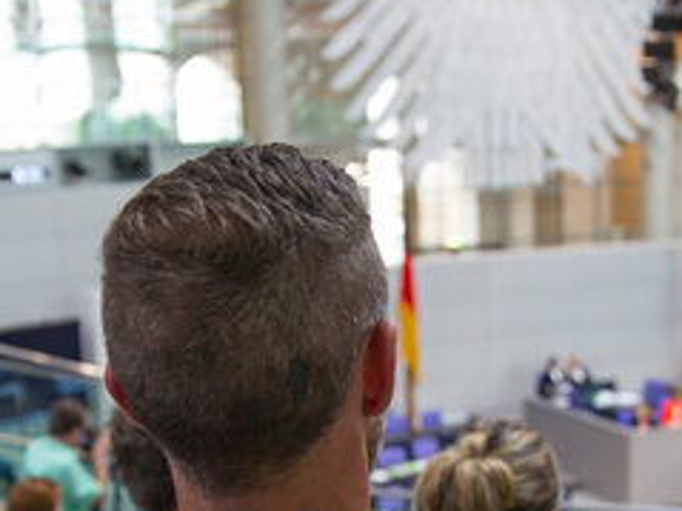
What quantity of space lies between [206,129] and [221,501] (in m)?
12.6

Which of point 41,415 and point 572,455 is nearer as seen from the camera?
point 41,415

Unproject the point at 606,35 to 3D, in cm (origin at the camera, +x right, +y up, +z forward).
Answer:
(336, 278, 1377)

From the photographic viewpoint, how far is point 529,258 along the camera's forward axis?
13218 mm

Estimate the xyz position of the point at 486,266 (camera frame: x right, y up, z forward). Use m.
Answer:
(1.75, -0.14, 13.04)

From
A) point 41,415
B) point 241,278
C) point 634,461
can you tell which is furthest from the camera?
point 634,461

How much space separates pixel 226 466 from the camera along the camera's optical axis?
0.88 m

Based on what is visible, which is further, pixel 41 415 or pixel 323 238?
pixel 41 415

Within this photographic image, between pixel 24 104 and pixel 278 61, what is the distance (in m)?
2.82

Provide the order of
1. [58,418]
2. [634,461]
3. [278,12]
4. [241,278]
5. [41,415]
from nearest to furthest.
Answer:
[241,278] → [58,418] → [41,415] → [634,461] → [278,12]

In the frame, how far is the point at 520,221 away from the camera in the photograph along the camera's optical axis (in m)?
15.1

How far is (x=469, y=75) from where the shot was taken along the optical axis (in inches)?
527

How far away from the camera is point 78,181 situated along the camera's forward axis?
12.7 meters

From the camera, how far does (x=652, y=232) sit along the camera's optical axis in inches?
564

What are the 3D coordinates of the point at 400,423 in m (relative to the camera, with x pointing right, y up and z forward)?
(0.62, -1.72, 11.16)

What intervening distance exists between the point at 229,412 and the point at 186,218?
0.15 meters

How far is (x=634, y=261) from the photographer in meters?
13.6

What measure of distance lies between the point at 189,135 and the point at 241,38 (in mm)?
1311

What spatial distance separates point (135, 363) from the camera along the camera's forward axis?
88 centimetres

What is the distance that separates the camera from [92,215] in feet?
40.6

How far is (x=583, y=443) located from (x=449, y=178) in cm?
485

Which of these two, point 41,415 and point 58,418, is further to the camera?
point 41,415

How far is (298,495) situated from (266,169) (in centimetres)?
26
